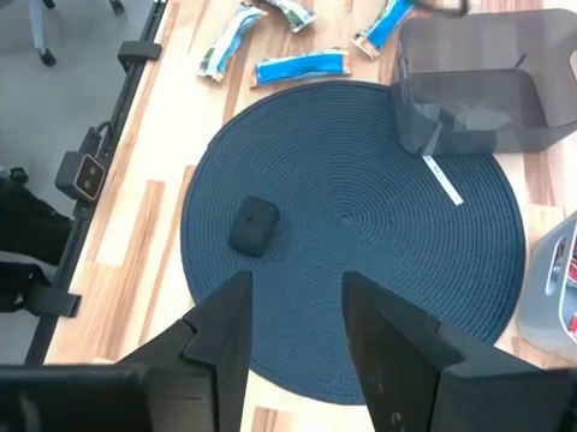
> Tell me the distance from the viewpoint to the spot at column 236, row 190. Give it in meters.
0.463 m
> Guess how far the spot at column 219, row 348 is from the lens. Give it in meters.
0.062 m
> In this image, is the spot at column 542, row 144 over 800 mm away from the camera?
No
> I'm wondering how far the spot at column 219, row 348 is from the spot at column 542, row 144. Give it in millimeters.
508 mm
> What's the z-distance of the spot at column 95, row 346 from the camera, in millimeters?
401 mm
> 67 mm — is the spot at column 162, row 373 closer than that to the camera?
Yes
